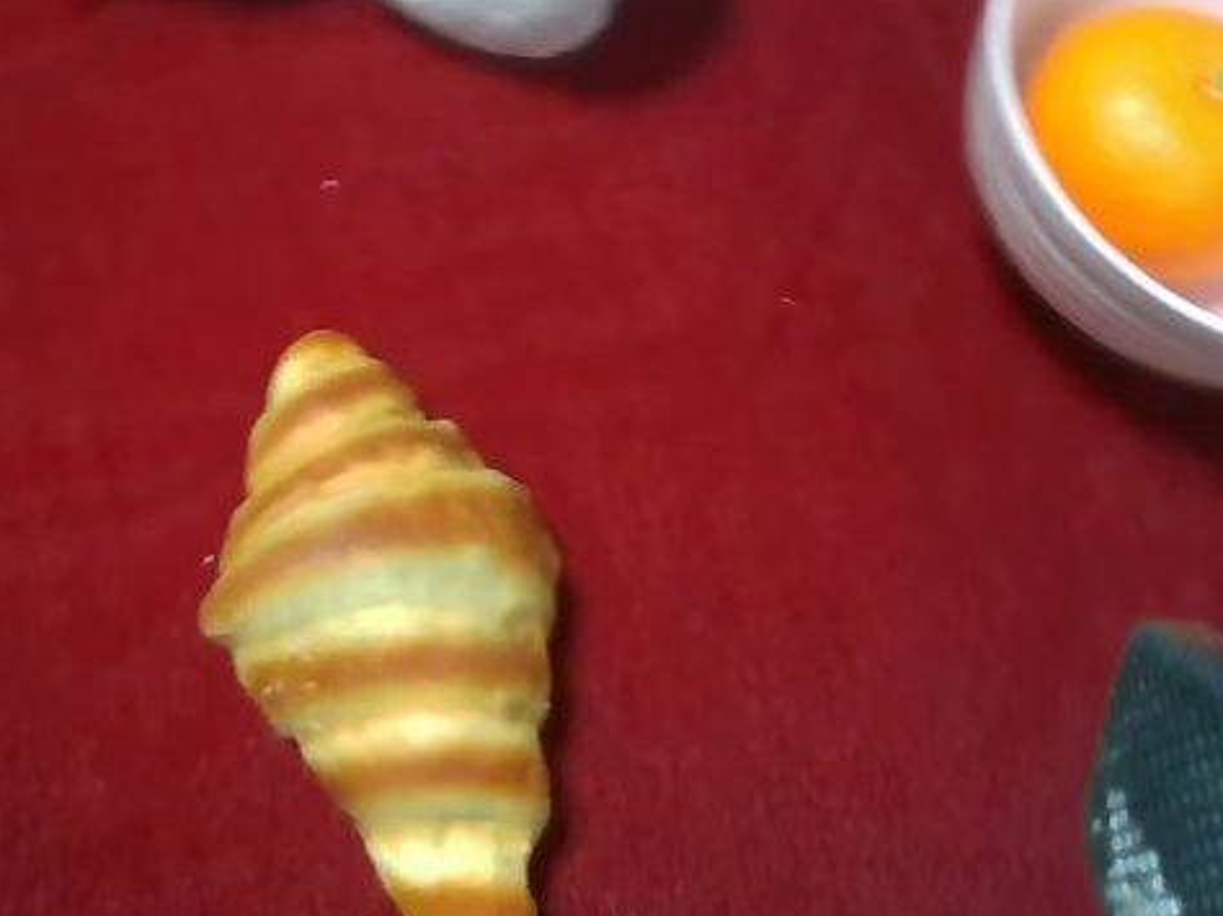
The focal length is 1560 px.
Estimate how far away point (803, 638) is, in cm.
41.4
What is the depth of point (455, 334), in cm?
44.0
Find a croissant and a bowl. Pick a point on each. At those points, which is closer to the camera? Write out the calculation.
Croissant: at (396, 628), depth ≈ 35.8 cm
Bowl: at (1020, 194), depth ≈ 40.4 cm
Comparison: 35.8 < 40.4
Closer to the camera: croissant
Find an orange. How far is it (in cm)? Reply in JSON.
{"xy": [1133, 122], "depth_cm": 41.7}
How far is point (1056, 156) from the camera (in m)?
0.430
